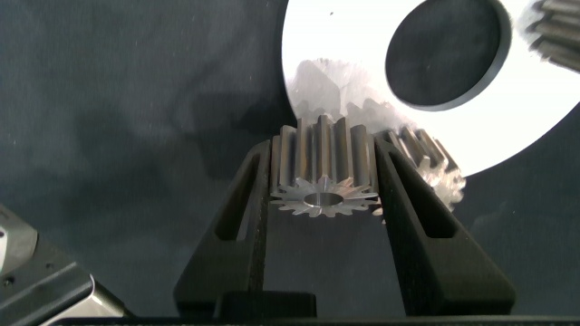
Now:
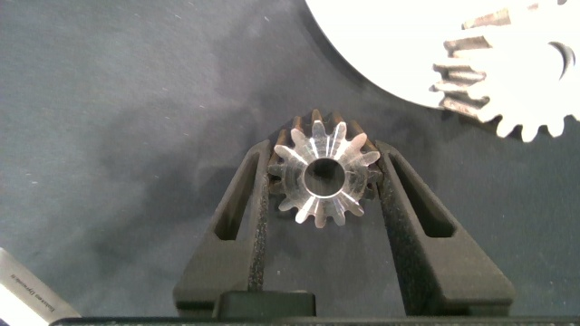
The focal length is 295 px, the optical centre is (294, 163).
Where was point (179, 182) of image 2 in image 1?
[151, 173]
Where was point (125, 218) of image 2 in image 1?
[98, 187]
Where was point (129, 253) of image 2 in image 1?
[98, 210]
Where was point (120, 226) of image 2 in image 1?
[93, 191]
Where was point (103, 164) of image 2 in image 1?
[84, 146]
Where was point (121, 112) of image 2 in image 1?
[107, 113]
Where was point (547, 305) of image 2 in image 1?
[389, 289]
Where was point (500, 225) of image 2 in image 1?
[376, 244]
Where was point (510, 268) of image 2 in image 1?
[374, 268]
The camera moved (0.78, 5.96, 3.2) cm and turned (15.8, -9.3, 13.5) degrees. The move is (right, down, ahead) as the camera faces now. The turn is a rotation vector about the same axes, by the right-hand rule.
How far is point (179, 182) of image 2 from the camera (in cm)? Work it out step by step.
In image 1: (151, 173)
Lens distortion: small
Corrected for the turn = (151, 173) rotated by (-15.8, 9.3, -13.5) degrees = (215, 282)
Shift in y = 282 - 182 = 100 px
Pixels from centre = 282 - 163 = 119 px
Depth = (focal length * move down - pixels from centre * move ahead) / shift = (295 * 5.96 - 119 * 3.2) / 100 = (1758.2 - 380.8) / 100 = 1377.4 / 100 = 13.8 cm
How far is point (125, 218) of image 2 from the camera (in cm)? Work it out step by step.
In image 1: (98, 187)
Lens distortion: small
Corrected for the turn = (98, 187) rotated by (-15.8, 9.3, -13.5) degrees = (168, 307)
Shift in y = 307 - 218 = 89 px
Pixels from centre = 307 - 163 = 144 px
Depth = (focal length * move down - pixels from centre * move ahead) / shift = (295 * 5.96 - 144 * 3.2) / 89 = (1758.2 - 460.8) / 89 = 1297.4 / 89 = 14.6 cm
